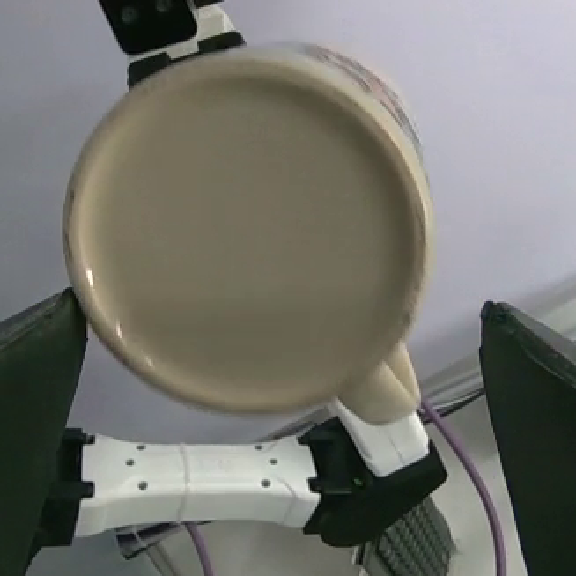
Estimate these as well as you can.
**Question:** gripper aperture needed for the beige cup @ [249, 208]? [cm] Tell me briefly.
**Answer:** Somewhere near 7.3 centimetres.

